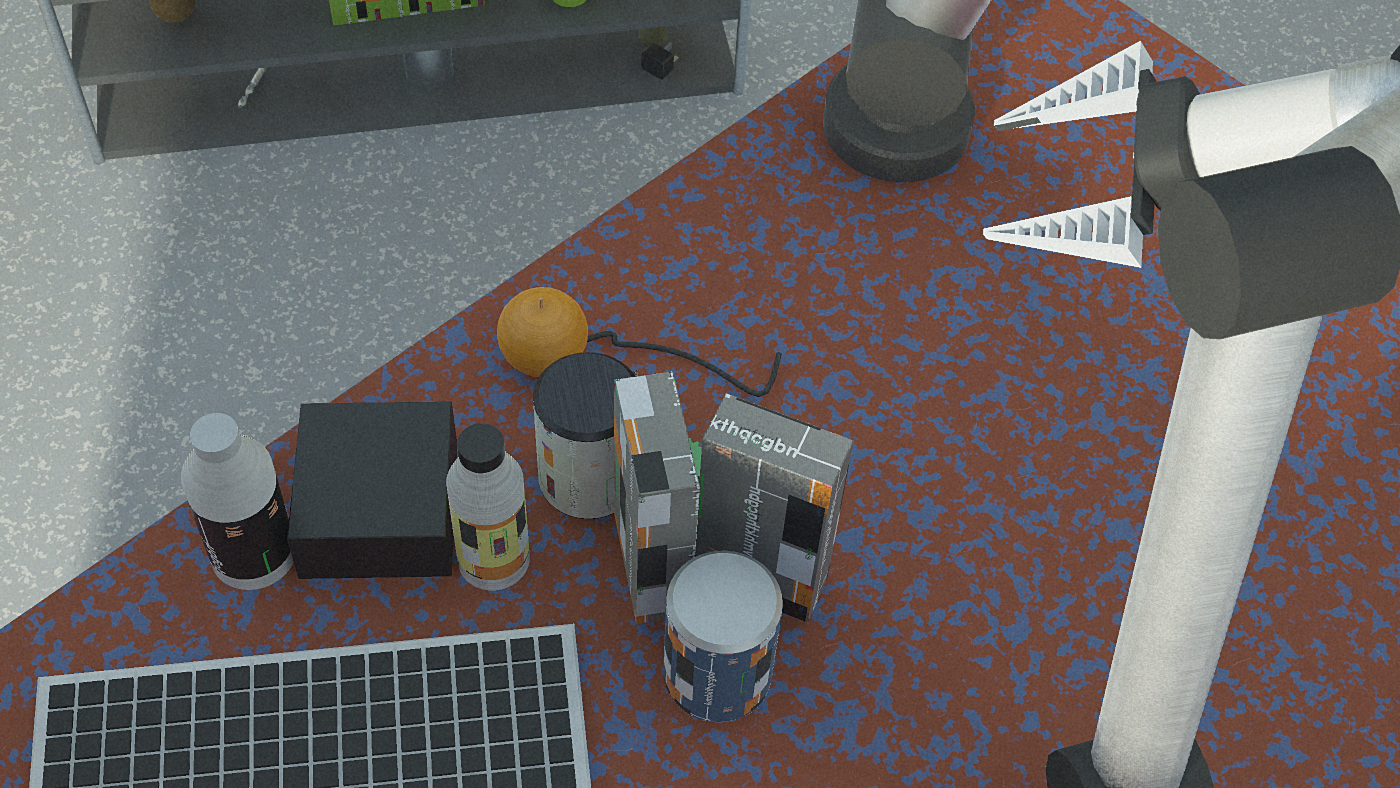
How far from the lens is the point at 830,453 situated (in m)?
1.15

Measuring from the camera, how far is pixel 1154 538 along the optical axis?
0.90m

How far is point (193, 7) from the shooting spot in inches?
92.67

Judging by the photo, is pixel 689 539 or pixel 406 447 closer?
pixel 689 539

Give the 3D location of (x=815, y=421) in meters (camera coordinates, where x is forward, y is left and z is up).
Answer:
(1.378, -0.087, -0.021)

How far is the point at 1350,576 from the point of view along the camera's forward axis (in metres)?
1.32

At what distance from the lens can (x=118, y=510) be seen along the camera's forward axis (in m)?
2.13

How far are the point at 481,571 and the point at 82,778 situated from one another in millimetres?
289

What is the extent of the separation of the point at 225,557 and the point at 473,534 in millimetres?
172

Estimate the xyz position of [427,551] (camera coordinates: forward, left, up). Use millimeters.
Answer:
(1261, 187, -108)

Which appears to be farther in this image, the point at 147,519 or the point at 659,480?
the point at 147,519

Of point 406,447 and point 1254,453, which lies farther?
point 406,447

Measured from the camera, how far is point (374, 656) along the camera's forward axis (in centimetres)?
123.6

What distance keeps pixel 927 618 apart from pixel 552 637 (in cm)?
26.2

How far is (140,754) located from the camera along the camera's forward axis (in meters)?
1.19

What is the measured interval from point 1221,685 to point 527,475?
0.51m

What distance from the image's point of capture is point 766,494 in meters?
1.17
